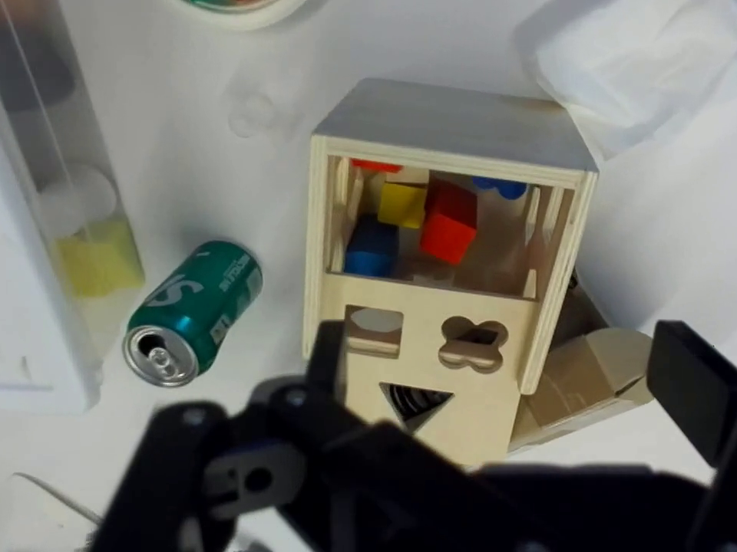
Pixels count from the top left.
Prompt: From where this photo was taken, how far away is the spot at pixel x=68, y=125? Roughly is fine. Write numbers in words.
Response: Forty-three centimetres.

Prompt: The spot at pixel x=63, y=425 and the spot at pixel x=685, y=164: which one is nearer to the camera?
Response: The spot at pixel x=685, y=164.

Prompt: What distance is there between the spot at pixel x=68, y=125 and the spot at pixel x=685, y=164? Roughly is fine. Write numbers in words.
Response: Forty-five centimetres.

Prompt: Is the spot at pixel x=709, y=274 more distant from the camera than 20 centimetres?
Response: Yes.

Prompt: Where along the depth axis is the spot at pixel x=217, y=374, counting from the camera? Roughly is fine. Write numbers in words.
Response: Fifty-five centimetres.

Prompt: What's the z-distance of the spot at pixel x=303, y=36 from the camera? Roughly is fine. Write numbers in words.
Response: Thirty-nine centimetres.

